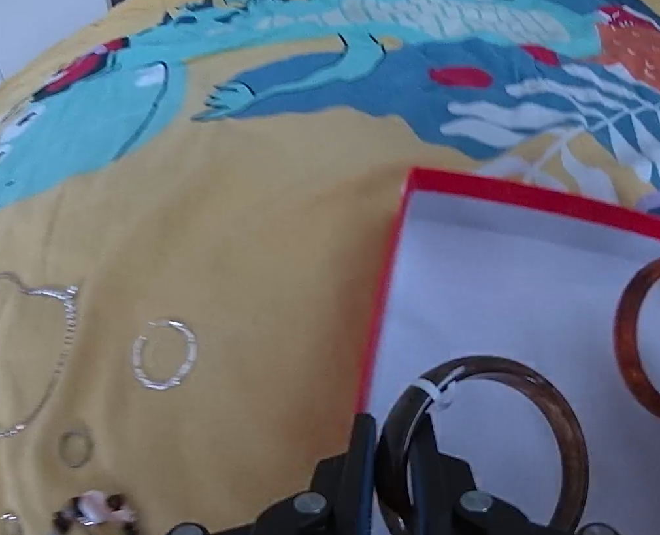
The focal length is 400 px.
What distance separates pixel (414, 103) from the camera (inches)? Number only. 12
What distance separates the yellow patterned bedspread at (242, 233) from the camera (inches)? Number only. 9
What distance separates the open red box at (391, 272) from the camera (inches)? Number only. 8
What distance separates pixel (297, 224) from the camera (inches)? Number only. 9
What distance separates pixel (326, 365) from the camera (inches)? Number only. 7
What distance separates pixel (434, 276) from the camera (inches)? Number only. 8
